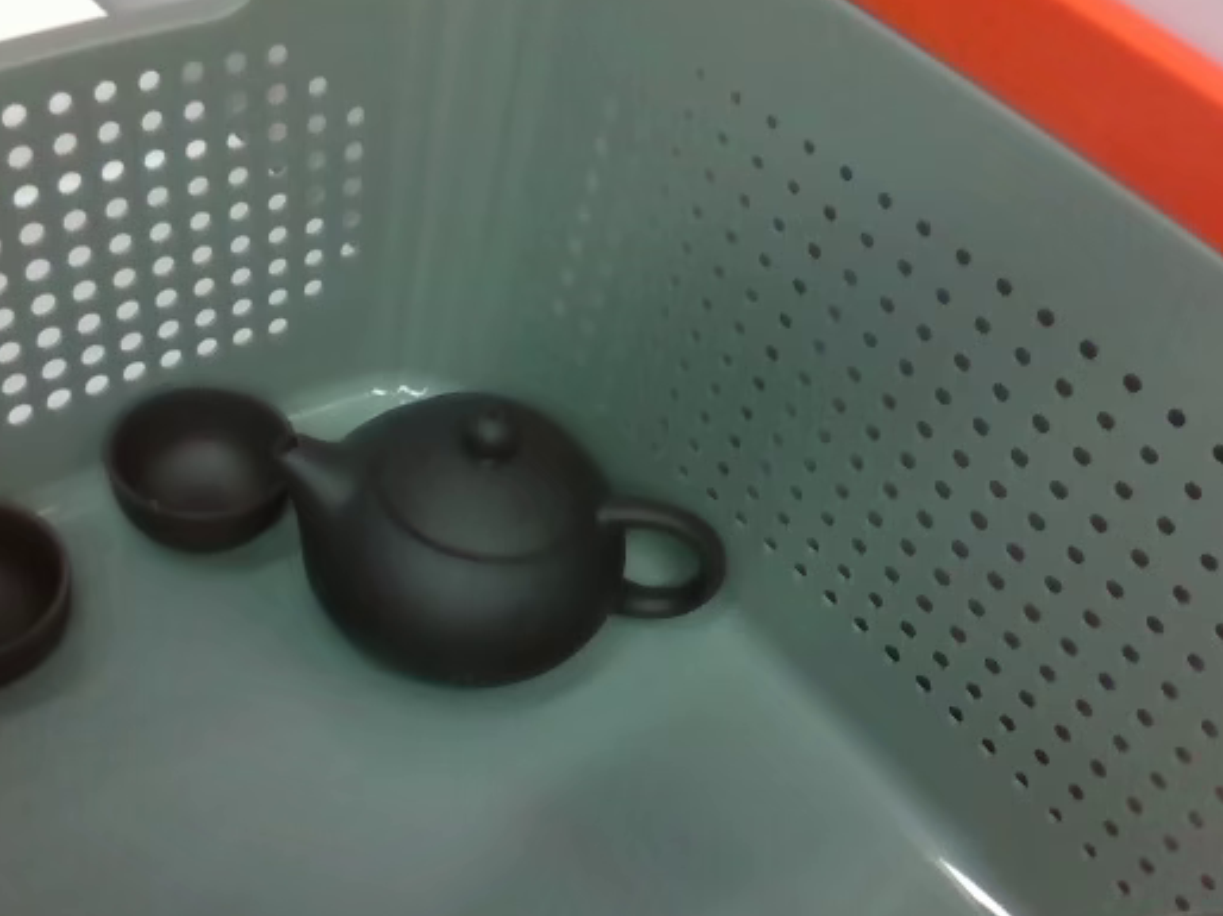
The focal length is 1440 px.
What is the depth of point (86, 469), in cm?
38.3
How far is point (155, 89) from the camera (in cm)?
31.5
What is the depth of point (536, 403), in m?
0.414
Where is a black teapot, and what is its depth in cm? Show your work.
Pixel: (460, 526)
Opposite edges: (468, 395), (546, 669)
Span in pixels = √((546 - 468)² + (669 - 395)²) = 285 px
Physical span ≈ 7.3 cm
Distance from the camera = focal length · physical span / span in pixels = 1440 · 7.3 / 285 = 36.9 cm
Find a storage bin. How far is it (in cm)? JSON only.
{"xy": [588, 165], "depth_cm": 35.4}
